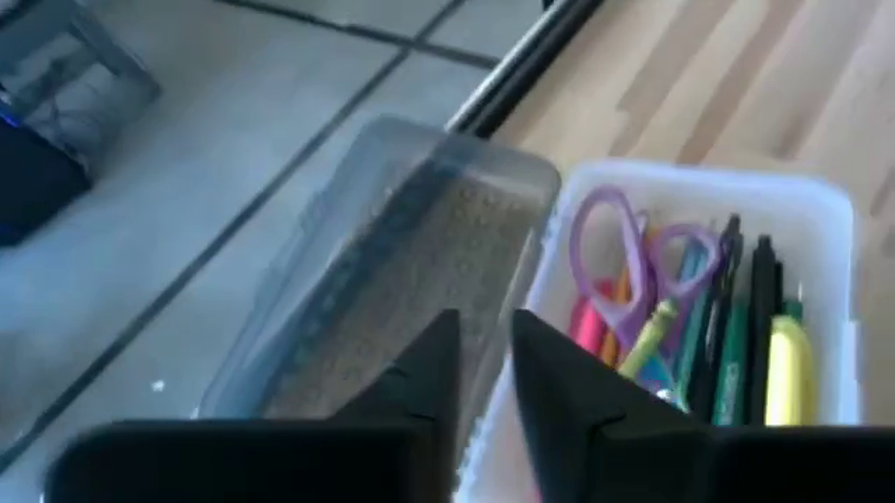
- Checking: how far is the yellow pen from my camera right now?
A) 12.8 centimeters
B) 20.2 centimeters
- B
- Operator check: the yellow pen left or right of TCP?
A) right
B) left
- A
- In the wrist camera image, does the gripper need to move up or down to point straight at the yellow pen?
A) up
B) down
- B
